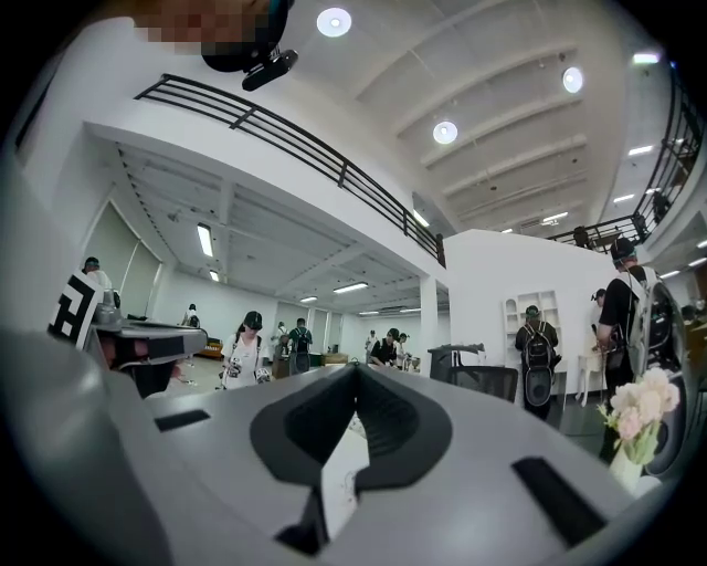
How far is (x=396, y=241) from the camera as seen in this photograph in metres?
2.57

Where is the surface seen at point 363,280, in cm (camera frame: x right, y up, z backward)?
(19.5, 4.7, -443.1)

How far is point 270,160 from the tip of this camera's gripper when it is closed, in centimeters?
203.2

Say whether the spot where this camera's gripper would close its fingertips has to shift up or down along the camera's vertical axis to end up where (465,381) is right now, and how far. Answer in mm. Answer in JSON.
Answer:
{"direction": "down", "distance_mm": 635}

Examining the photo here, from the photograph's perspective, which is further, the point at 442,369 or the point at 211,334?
the point at 211,334

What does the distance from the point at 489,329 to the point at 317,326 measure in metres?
6.84

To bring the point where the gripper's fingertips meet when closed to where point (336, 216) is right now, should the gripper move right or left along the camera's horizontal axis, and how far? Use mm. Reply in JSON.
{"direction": "left", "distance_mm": 225}

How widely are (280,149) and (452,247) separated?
13.818ft

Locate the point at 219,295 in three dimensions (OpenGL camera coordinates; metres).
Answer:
(-5.247, -0.524, -5.334)

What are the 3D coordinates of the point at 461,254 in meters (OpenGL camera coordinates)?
(2.574, 0.671, -3.709)

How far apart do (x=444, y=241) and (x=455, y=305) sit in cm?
178.3

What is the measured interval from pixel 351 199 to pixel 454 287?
3.13m

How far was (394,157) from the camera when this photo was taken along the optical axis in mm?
3580

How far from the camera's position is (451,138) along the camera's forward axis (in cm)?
273.9

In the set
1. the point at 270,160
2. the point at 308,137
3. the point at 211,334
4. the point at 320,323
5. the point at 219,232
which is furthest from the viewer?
the point at 320,323

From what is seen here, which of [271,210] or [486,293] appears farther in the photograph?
[486,293]

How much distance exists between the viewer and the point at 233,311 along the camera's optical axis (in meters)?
5.61

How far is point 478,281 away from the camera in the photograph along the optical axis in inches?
126.36

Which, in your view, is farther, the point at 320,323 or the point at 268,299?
the point at 320,323

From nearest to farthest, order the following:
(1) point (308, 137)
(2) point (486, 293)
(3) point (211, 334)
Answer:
1. (1) point (308, 137)
2. (2) point (486, 293)
3. (3) point (211, 334)

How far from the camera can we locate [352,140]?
3012 millimetres

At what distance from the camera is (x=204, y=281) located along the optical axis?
5067 millimetres

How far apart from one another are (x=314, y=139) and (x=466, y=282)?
4086mm

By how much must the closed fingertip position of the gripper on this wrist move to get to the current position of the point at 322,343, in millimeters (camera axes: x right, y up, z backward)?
(-1662, -2900, -7598)

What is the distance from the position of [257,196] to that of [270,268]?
8.490ft

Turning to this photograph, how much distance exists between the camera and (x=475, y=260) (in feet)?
11.09

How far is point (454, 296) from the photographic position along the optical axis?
3603 millimetres
